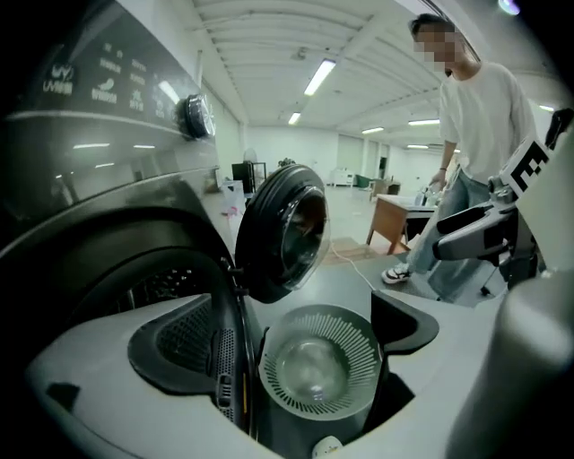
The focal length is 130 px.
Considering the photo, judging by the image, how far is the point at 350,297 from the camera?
2.377 ft

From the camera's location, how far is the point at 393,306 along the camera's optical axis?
7.1cm

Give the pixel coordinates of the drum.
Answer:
(160, 287)

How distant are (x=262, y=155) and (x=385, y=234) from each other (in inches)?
212.07

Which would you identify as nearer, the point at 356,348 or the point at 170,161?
the point at 170,161

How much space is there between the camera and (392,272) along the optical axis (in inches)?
31.22

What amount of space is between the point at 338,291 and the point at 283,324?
0.499 m

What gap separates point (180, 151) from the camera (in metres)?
0.103

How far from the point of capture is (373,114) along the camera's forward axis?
2936mm

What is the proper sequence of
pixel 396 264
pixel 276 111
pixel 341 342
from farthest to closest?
pixel 276 111 → pixel 396 264 → pixel 341 342

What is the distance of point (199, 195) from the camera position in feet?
0.497

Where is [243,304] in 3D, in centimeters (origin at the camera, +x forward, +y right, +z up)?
(33.0, -12.8, -20.5)

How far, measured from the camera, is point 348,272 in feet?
2.983

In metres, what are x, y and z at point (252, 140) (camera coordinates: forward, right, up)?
(4.741, -1.519, 3.543)

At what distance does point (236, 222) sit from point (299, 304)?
0.634 meters

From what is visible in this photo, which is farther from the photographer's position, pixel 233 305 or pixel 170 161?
pixel 233 305

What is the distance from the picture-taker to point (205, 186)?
17.0 cm

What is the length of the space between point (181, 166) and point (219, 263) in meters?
0.179
